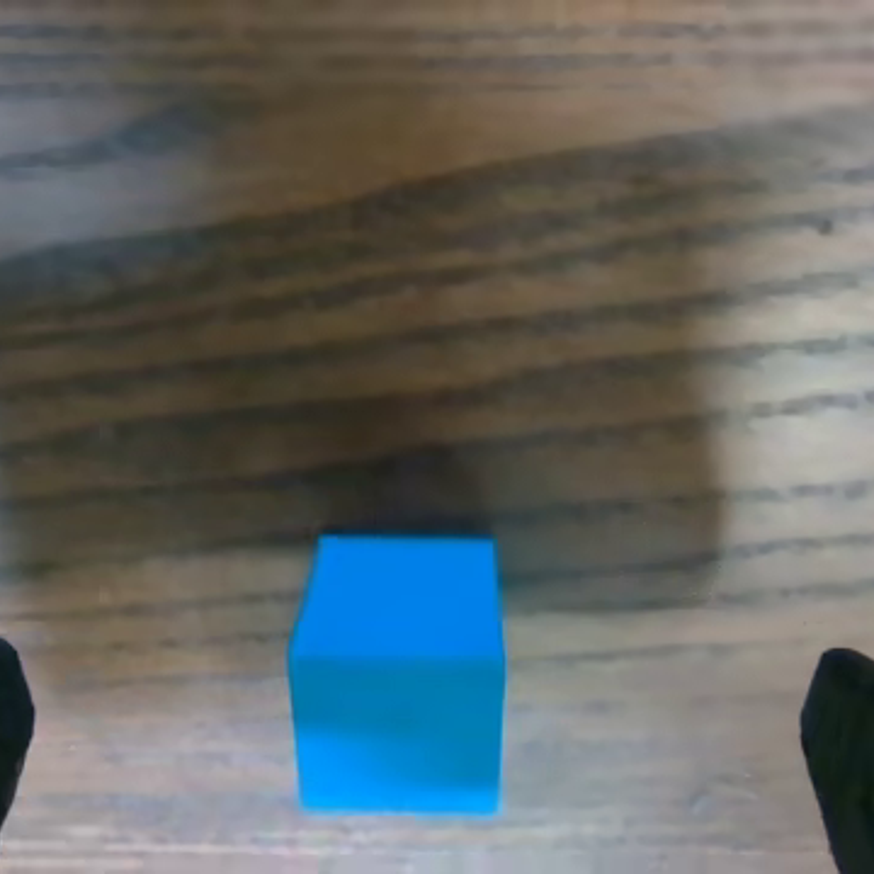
Q: Relative to the gripper's current aim, how far over and up or down is the blue cube? (Unit: metres)
A: 0.002 meters left, then 0.008 meters up
